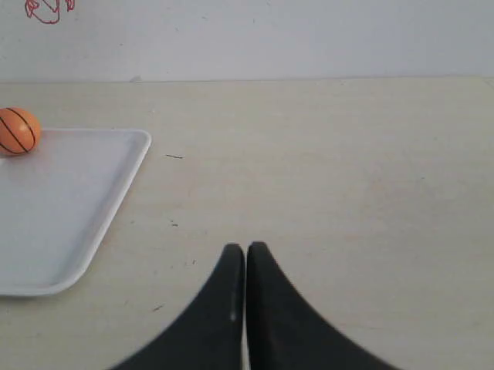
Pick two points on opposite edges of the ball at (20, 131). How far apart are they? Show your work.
Physical size ≈ 5.1 cm
Opposite edges: (20, 109), (20, 154)
Apparent size = 154 − 109 = 45 px
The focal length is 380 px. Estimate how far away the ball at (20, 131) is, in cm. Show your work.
Distance from the camera = focal length × physical size / apparent size = 380 × 5.1 / 45 = 43.1 cm
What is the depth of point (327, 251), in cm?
31.0
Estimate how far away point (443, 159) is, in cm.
40.7
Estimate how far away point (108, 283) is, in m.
0.29
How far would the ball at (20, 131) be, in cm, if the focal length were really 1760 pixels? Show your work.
Distance from the camera = focal length × physical size / apparent size = 1760 × 5.1 / 45 = 199.5 cm
